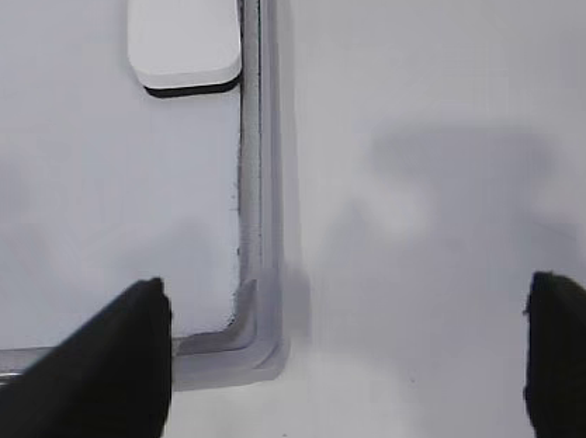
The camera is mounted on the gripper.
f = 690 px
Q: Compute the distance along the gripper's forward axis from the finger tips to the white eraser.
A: 29.4 cm
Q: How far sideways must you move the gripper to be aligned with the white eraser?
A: 8.8 cm to the left
